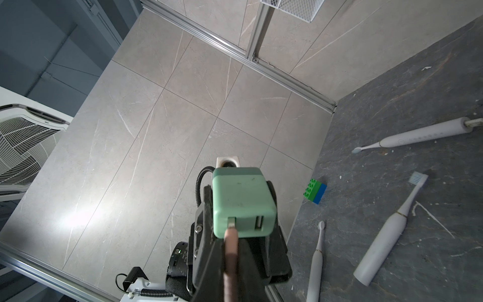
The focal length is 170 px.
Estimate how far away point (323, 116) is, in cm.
78.3
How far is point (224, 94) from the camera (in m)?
0.73
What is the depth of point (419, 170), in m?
0.32
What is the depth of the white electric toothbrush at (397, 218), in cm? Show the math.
Physical span ≈ 21.0 cm
Edges: (360, 282), (424, 174)
Apparent span = √((424 − 360)² + (282 − 174)²) = 126 px
Distance = focal length × physical span ÷ apparent span = 170 × 21.0 ÷ 126 = 28.3 cm
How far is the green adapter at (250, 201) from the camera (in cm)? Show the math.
Physical span ≈ 3.9 cm
Edges: (213, 203), (273, 201)
Apparent span = √((273 − 213)² + (203 − 201)²) = 60 px
Distance = focal length × physical span ÷ apparent span = 170 × 3.9 ÷ 60 = 11.1 cm
